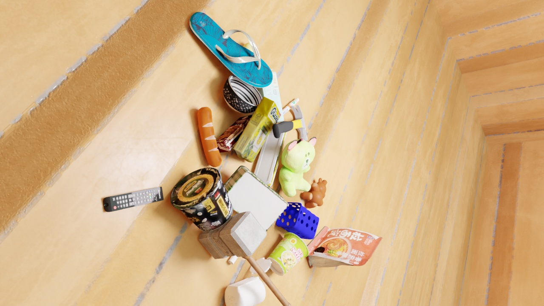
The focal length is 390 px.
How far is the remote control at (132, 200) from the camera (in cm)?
89.4
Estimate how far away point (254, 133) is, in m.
1.094
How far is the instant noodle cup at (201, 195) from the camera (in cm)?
97.5
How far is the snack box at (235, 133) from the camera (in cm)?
111.4
